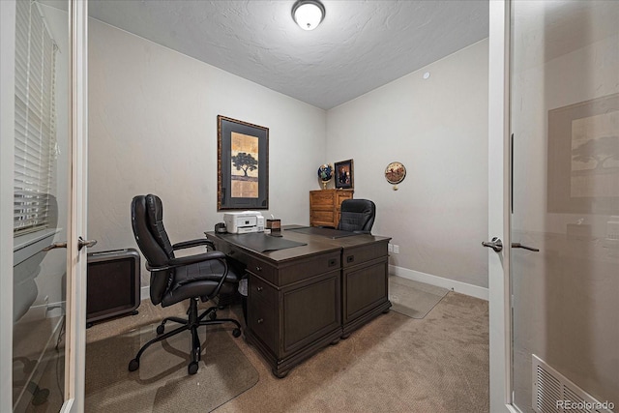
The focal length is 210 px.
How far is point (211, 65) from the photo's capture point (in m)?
2.87

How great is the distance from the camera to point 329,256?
1.66 m

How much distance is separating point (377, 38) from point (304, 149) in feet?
6.52

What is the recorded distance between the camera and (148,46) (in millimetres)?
2451

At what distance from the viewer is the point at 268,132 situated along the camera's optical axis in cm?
345

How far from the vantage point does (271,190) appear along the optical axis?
139 inches

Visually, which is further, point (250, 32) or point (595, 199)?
point (250, 32)

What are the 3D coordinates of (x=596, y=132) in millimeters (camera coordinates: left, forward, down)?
(-972, 718, -252)

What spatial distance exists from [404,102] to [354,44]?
1.17 m

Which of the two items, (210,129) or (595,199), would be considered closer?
(595,199)

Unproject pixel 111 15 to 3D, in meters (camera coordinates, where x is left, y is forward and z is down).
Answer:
(1.99, 2.13, -1.91)

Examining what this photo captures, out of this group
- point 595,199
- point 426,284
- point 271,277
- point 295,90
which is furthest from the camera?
point 295,90

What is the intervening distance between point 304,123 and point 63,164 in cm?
348

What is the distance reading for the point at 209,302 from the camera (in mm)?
2477

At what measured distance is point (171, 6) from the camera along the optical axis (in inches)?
79.1

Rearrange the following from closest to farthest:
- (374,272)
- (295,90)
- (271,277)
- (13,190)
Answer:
(13,190) → (271,277) → (374,272) → (295,90)

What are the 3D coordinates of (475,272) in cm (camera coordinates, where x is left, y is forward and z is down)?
(-200, 255, 79)

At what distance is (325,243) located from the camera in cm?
188

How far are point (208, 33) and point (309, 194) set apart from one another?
8.77ft

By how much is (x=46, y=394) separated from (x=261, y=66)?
3379 mm

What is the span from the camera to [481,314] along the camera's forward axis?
7.02ft

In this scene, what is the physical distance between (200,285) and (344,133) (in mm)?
3437

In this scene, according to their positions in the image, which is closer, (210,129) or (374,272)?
(374,272)
